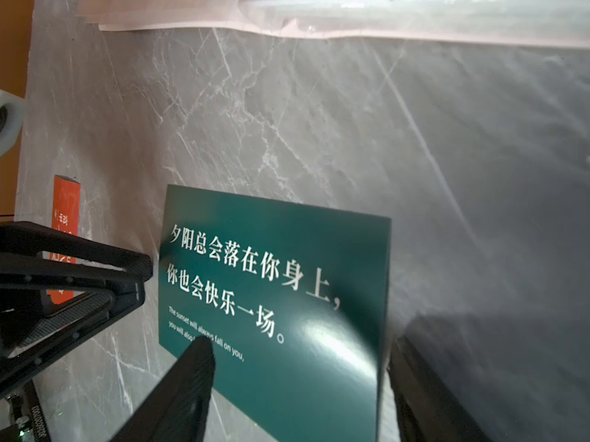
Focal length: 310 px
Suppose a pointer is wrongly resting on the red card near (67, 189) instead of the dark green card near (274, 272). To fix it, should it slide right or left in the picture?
right

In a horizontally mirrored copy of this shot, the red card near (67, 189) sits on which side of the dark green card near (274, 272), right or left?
right

